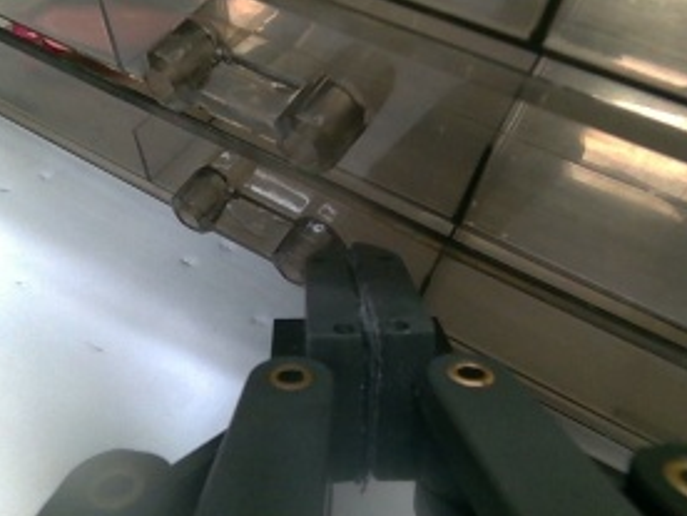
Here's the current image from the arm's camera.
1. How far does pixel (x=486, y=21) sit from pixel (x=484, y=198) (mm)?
Looks like 28 mm.
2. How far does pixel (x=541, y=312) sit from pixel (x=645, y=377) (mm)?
Looks like 18 mm.
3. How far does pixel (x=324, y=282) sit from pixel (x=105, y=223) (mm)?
Looks like 71 mm.
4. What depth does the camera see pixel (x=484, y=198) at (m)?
Estimated at 0.084 m.
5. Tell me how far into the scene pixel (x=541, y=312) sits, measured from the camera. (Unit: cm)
Depth: 9.7 cm.
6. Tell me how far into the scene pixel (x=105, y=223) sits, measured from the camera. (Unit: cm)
Close to 12.9 cm.
